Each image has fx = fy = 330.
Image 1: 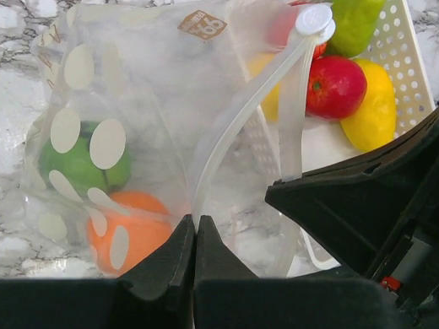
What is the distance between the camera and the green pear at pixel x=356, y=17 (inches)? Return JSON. {"answer_in": 14.6}
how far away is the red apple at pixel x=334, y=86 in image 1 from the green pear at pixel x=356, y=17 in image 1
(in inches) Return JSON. {"answer_in": 3.2}
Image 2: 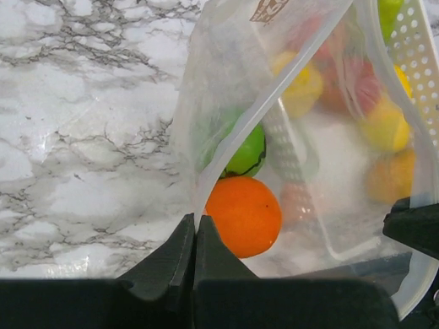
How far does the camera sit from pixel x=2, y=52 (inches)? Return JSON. {"answer_in": 14.2}
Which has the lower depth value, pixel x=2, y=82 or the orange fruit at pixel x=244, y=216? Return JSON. {"answer": "orange fruit at pixel x=244, y=216"}
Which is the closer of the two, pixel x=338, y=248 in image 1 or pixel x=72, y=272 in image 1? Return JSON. {"answer": "pixel x=338, y=248 in image 1"}
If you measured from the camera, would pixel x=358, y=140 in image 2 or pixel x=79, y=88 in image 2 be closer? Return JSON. {"answer": "pixel x=79, y=88 in image 2"}
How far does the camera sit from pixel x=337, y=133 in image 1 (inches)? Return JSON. {"answer_in": 17.6}
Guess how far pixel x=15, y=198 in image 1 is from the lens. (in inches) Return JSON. {"answer_in": 13.7}
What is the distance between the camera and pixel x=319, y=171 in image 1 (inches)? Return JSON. {"answer_in": 8.1}
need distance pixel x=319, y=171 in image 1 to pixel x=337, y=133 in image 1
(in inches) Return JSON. {"answer_in": 10.3}
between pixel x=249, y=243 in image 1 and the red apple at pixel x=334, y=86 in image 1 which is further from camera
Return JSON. {"answer": "pixel x=249, y=243 in image 1"}
